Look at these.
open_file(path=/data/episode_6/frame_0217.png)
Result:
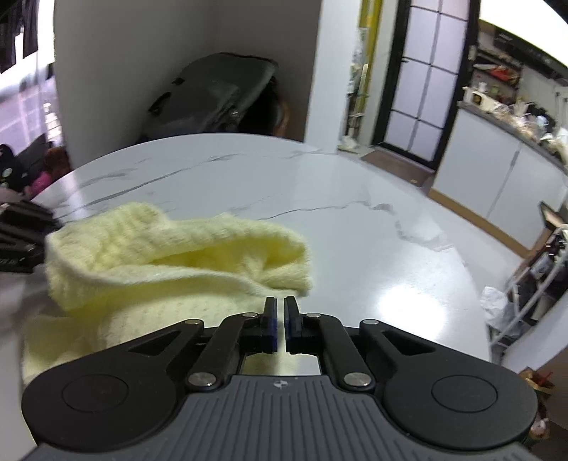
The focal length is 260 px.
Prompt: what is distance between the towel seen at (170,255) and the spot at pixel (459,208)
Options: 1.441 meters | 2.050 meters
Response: 2.050 meters

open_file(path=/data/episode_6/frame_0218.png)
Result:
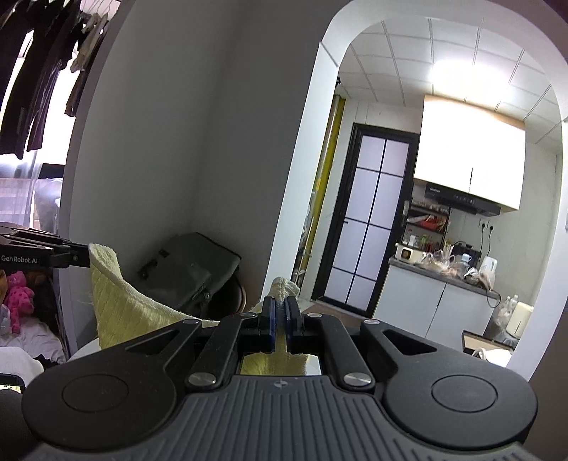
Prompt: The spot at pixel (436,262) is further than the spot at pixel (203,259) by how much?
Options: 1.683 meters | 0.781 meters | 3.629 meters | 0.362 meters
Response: 0.781 meters

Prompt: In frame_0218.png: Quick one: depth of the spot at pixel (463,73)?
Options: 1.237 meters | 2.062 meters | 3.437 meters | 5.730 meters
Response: 1.237 meters

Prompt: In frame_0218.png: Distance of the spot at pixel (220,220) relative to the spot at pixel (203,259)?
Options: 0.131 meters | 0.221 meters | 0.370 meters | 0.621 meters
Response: 0.221 meters

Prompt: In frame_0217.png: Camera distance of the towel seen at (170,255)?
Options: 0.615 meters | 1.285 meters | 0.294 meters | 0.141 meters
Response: 0.141 meters

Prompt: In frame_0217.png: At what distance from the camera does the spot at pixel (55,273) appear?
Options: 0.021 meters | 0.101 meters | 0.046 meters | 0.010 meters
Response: 0.101 meters

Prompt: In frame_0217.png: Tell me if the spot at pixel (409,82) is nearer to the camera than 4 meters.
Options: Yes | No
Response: Yes

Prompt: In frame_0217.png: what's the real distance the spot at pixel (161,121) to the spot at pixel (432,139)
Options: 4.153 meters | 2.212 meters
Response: 2.212 meters

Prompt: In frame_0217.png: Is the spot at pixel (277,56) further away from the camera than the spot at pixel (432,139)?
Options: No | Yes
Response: No

